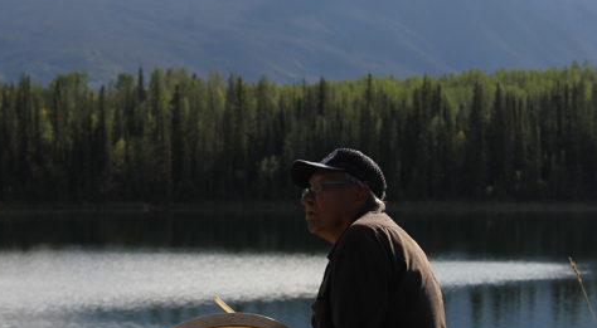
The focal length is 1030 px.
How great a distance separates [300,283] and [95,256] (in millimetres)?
14474

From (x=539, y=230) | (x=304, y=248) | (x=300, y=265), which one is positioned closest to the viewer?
(x=300, y=265)

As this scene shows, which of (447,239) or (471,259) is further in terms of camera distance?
(447,239)

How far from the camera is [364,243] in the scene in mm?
5876

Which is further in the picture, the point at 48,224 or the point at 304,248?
the point at 48,224

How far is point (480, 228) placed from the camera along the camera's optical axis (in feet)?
239

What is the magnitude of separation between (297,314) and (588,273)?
1682 centimetres

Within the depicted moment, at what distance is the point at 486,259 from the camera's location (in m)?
49.3

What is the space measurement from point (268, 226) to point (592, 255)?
28806mm

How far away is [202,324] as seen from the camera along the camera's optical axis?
6.45 m

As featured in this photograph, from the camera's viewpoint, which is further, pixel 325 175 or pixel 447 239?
pixel 447 239

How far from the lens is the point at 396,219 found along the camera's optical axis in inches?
3126

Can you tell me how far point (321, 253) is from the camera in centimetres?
5333

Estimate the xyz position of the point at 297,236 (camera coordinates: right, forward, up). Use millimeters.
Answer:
(-38, 63710, -4523)

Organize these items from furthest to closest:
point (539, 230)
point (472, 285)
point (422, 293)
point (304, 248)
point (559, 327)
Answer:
point (539, 230) → point (304, 248) → point (472, 285) → point (559, 327) → point (422, 293)

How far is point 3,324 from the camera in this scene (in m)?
29.0

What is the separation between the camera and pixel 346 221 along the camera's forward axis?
652cm

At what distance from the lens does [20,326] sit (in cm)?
2862

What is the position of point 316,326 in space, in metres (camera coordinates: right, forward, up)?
(0.11, 6.46, -1.02)

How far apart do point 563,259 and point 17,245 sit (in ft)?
95.5

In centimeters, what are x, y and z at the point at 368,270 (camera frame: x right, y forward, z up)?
(40, 587, -61)

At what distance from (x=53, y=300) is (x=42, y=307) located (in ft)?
5.03

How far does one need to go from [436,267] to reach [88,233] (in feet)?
98.5
